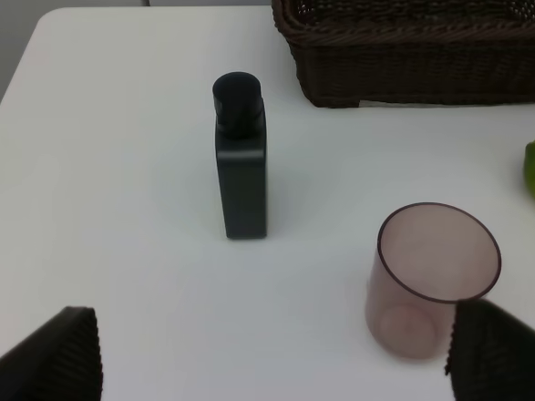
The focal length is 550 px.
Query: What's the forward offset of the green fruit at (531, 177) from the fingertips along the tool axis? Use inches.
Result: About 12.1 inches along the axis.
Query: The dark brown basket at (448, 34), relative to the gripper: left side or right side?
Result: Right, that's it.
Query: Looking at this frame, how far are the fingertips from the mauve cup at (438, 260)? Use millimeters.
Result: 254 millimeters from the fingertips.
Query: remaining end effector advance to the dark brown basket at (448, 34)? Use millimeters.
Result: 351 millimeters in the pointing direction.
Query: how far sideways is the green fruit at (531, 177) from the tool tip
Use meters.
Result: 0.214 meters right, roughly.
